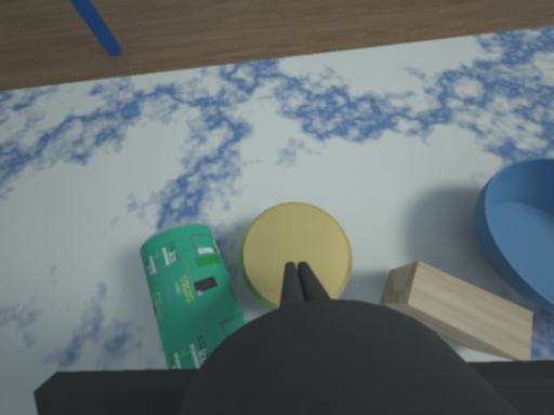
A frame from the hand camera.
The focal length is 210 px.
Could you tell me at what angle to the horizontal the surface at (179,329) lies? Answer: 12°.
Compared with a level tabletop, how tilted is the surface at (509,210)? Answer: 0°.
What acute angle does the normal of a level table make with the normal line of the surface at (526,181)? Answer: 56°.
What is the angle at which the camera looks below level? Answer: 66°.
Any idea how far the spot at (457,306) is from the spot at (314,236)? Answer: 4 inches.
